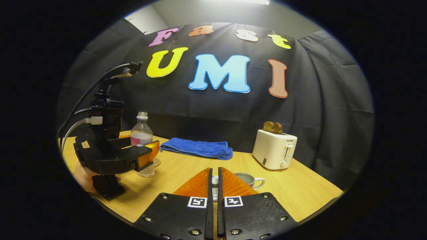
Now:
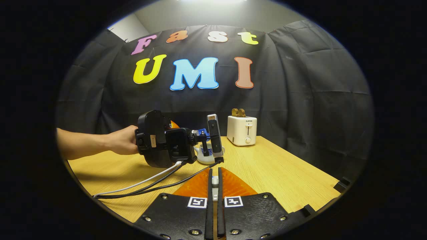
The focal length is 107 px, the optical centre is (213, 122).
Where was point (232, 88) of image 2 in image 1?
[264, 95]
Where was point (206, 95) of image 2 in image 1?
[232, 101]
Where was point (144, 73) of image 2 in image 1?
[160, 66]
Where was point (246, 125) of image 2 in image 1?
[285, 145]
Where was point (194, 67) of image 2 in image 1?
[221, 64]
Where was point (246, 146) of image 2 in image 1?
[278, 170]
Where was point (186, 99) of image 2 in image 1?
[208, 103]
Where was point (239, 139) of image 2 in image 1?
[273, 161]
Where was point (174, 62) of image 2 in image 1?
[197, 57]
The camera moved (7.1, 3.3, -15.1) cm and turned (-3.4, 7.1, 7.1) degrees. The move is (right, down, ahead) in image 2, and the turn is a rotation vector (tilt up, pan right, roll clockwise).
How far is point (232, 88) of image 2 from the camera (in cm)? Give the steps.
In image 1: (264, 95)
Lens distortion: too large to triangulate
Estimated depth: about 73.0 cm
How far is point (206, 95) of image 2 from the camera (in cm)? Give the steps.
In image 1: (232, 101)
Lens distortion: too large to triangulate
Estimated depth: about 72.6 cm
